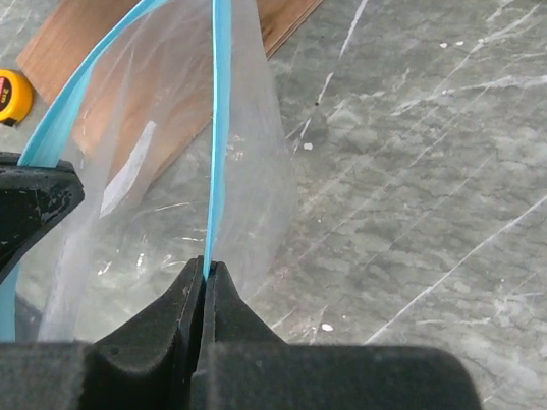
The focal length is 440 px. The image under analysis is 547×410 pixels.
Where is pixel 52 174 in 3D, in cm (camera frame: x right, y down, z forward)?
(-7.0, -1.0, 13.3)

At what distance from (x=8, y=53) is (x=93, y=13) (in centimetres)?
13.1

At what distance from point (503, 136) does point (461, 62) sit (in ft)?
0.202

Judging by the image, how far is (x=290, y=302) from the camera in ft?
1.154

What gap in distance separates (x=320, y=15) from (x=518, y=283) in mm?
249

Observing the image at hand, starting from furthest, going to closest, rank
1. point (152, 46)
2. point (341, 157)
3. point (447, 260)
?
point (152, 46)
point (341, 157)
point (447, 260)

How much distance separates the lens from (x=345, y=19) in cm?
36.4

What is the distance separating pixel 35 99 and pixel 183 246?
0.799 ft

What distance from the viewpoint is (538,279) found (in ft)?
1.010

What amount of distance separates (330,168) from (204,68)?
0.141 m

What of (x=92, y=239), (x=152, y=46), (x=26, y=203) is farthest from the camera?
(x=92, y=239)

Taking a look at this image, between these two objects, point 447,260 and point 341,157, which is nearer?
point 447,260

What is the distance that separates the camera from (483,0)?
0.337 meters

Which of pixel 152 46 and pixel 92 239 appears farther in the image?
pixel 92 239

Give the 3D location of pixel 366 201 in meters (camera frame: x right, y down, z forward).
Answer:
(0.069, -0.002, 0.345)

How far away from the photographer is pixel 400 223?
1.102 feet

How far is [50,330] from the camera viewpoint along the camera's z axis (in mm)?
410

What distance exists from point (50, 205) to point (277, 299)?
24.4 cm

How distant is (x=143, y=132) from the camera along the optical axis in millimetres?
387

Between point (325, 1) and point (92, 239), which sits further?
point (92, 239)

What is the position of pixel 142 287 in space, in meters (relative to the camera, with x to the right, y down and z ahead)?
(-0.120, 0.075, 0.392)

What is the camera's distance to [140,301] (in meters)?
0.391

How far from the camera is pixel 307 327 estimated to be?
346 mm
